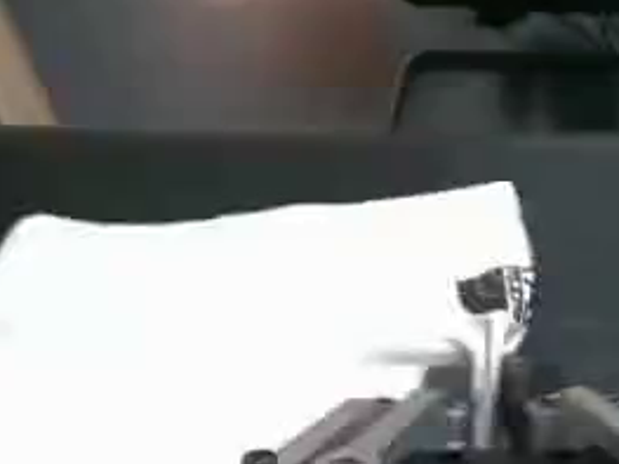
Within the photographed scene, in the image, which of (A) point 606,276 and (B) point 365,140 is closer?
(A) point 606,276

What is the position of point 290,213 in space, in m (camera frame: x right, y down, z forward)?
(-0.006, -0.007, 0.290)

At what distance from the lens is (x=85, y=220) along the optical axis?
31.1 cm

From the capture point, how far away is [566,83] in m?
1.914

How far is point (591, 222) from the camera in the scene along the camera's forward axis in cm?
26.5

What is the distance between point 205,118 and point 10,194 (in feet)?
5.620

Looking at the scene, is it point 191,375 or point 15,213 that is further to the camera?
point 15,213

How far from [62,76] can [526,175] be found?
2.131 meters

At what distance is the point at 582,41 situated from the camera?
2070mm

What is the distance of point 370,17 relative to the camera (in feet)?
7.558

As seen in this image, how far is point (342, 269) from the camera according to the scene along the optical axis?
26.2 centimetres

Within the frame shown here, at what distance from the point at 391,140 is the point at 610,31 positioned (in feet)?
6.590

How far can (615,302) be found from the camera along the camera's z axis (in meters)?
0.238

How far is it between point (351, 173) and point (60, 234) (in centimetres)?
10.9

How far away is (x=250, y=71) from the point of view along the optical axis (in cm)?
214.9

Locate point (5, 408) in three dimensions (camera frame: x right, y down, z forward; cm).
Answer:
(-8.8, 5.2, 25.1)

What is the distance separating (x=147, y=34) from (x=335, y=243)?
2.233 meters

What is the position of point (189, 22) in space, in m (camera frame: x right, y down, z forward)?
(-0.353, -0.634, 2.396)

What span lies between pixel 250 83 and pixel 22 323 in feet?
6.185

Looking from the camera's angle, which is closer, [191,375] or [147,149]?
[191,375]

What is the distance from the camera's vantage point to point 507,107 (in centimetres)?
186.5
